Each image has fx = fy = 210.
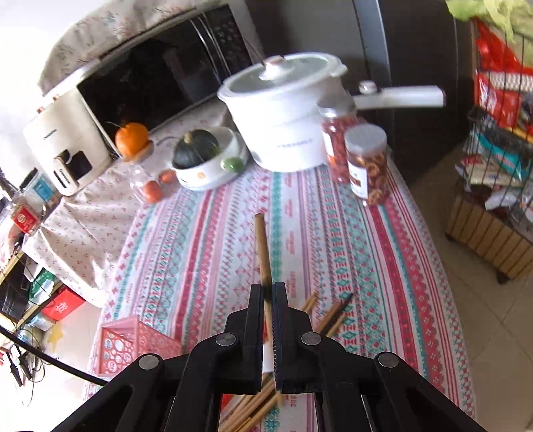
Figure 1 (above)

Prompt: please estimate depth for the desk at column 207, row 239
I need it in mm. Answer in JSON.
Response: {"value_mm": 440}

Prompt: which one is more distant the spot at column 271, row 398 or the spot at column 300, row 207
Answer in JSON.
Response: {"value": "spot at column 300, row 207"}

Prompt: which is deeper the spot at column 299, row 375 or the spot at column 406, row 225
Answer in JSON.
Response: {"value": "spot at column 406, row 225"}

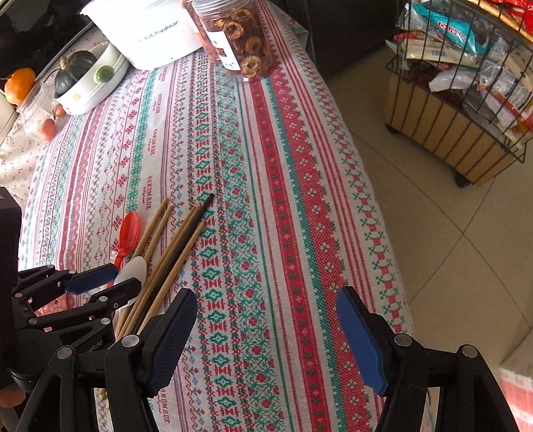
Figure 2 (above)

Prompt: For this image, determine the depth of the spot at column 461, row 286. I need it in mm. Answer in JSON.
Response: {"value_mm": 404}

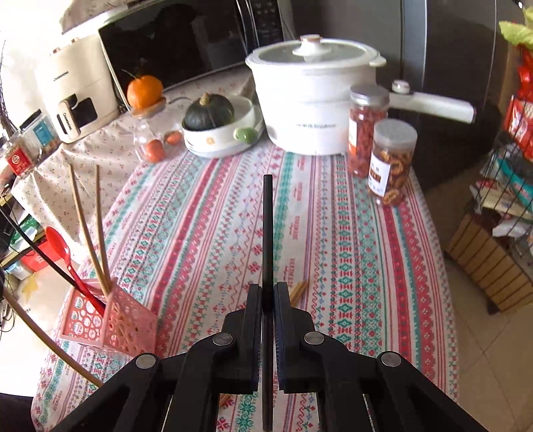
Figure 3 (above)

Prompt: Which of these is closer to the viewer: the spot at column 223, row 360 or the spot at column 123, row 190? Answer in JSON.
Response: {"value": "spot at column 223, row 360"}

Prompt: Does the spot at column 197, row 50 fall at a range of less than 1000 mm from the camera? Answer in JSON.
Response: {"value": true}

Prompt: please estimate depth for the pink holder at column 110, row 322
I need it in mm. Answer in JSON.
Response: {"value_mm": 191}

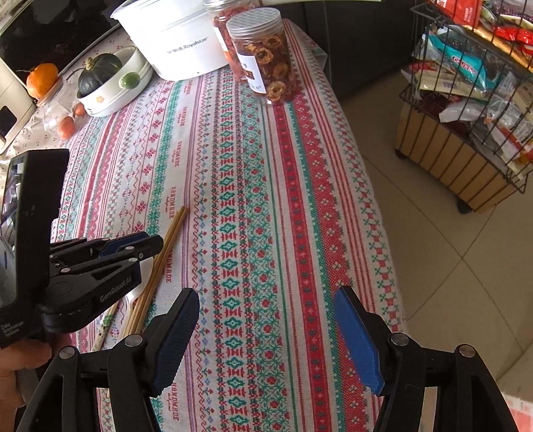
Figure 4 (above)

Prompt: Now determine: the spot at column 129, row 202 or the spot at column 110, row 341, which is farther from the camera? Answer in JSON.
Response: {"value": "spot at column 129, row 202"}

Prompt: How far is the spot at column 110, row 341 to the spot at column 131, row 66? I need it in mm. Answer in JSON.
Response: {"value_mm": 449}

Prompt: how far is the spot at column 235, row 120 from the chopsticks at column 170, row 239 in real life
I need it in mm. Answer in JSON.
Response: {"value_mm": 172}

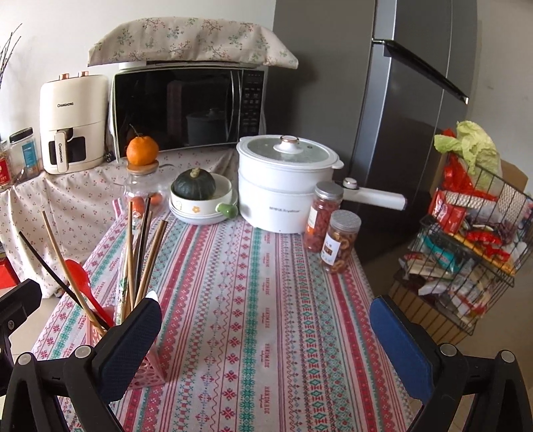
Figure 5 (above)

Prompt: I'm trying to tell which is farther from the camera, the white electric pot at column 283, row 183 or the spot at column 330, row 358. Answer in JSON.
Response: {"value": "white electric pot at column 283, row 183"}

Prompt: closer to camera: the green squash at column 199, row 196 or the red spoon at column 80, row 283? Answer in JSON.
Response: {"value": "red spoon"}

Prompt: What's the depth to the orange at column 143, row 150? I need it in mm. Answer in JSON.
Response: {"value_mm": 518}

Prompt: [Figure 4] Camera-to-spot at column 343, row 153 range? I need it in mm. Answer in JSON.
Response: {"value_mm": 242}

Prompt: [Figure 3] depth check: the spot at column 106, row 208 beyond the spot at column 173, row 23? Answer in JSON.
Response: {"value": true}

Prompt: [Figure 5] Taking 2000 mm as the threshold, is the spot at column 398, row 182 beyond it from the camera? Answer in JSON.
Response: {"value": false}

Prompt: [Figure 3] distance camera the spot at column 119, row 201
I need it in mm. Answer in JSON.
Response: {"value_mm": 463}

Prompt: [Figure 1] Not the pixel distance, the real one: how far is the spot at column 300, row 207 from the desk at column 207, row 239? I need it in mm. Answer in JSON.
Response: {"value_mm": 178}

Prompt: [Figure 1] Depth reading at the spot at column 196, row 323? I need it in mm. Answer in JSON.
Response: {"value_mm": 336}

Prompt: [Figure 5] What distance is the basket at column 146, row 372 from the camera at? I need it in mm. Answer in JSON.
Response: {"value_mm": 230}

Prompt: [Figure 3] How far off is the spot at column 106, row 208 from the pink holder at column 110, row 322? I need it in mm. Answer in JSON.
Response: {"value_mm": 641}

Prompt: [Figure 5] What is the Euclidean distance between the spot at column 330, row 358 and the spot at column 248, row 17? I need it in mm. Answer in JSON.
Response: {"value_mm": 1231}

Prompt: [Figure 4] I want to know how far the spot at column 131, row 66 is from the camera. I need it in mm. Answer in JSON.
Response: {"value_mm": 331}

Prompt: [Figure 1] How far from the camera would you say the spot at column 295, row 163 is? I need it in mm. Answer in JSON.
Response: {"value_mm": 452}

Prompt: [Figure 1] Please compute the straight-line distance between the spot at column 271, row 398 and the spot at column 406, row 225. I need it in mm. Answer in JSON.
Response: {"value_mm": 304}

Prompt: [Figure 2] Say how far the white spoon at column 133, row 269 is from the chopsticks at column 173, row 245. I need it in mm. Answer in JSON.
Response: {"value_mm": 50}

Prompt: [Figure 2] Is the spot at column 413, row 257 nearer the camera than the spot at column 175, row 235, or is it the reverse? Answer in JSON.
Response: {"value": "spot at column 175, row 235"}

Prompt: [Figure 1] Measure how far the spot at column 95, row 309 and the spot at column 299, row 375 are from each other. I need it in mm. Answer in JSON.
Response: {"value_mm": 1131}

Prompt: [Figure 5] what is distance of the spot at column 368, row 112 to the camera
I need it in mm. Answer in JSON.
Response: {"value_mm": 615}

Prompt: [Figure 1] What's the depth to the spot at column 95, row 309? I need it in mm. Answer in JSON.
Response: {"value_mm": 832}

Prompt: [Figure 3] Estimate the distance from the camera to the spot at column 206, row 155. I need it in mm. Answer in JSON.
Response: {"value_mm": 478}

